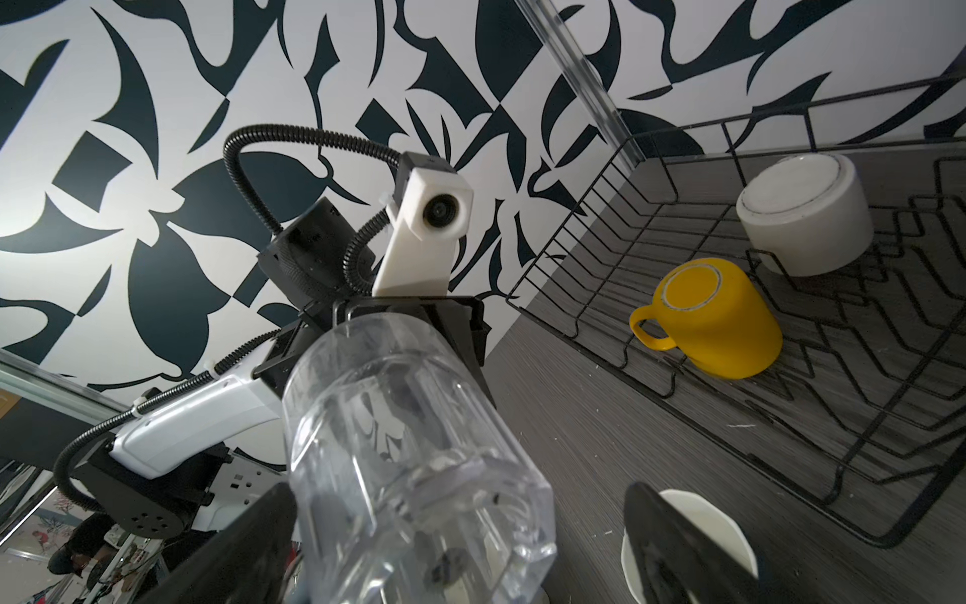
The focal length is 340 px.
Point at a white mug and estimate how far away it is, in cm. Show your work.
Location: (805, 214)
Edges: (784, 158), (826, 272)
Size in the image = √((826 - 784)² + (272 - 158)²) = 121 px
Physical size ≈ 11.0 cm
Distance from the camera = focal length · physical size / size in the image = 340 · 11.0 / 121 = 30.9 cm
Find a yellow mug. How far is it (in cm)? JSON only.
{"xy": [716, 318], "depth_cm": 29.3}
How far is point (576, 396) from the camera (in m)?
0.498
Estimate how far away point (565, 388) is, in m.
0.524
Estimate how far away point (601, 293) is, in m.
0.568
